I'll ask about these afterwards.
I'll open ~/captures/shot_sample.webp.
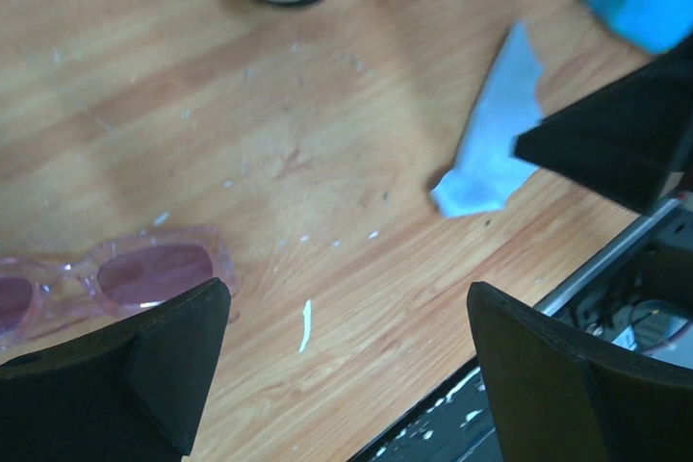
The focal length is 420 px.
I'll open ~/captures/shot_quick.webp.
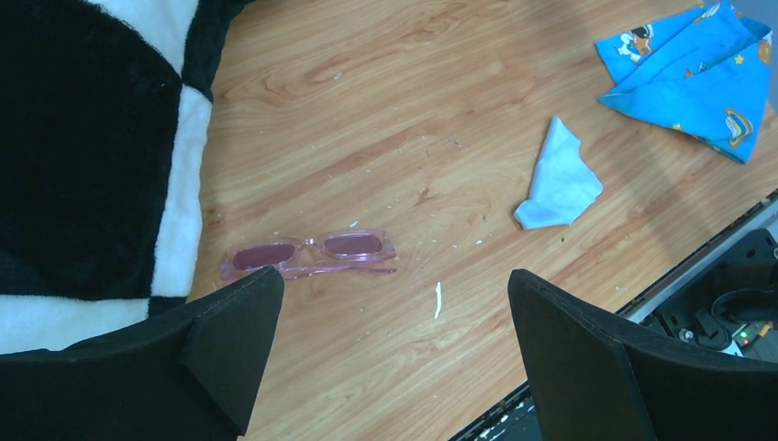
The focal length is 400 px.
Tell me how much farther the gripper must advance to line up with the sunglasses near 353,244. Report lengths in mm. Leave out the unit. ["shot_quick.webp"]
126
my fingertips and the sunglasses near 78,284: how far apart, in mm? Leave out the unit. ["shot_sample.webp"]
142
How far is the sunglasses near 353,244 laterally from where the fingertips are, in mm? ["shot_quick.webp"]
left 39
